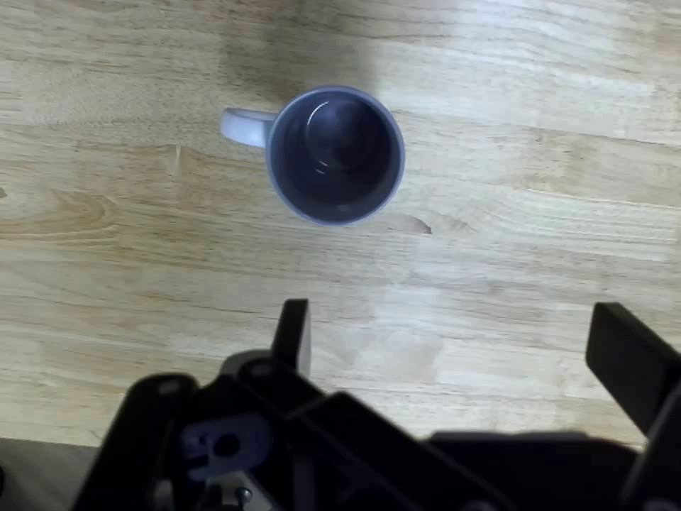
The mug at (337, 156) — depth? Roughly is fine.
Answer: 44 cm
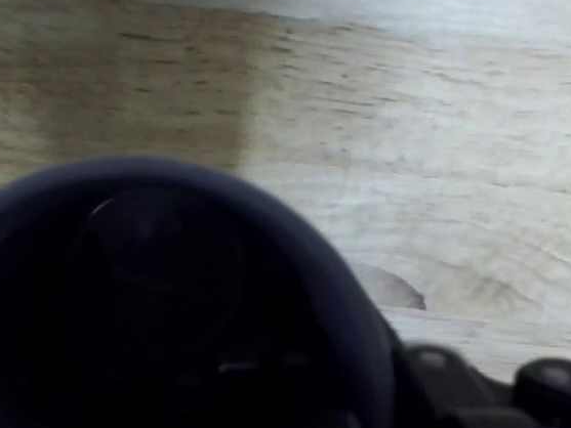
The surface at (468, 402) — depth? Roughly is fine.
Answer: 12 cm
